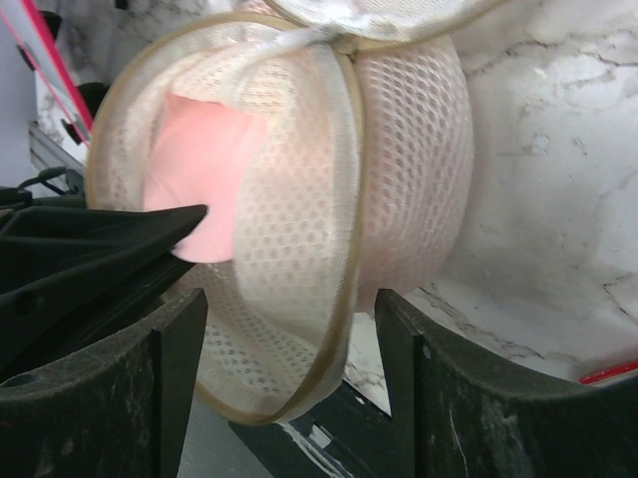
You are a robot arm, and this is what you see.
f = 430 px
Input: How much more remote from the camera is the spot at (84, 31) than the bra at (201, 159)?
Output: 27.8cm
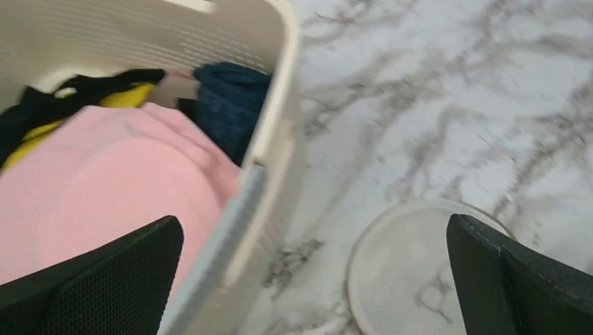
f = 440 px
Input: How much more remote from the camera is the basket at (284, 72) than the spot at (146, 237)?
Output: 15.2cm
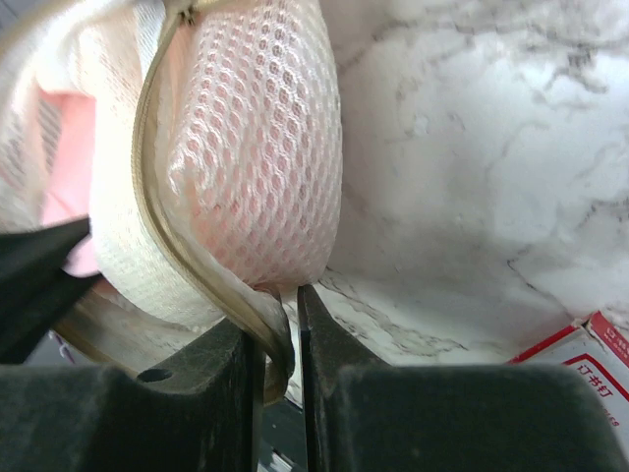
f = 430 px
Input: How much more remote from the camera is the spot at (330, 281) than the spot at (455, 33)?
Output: 6.3cm
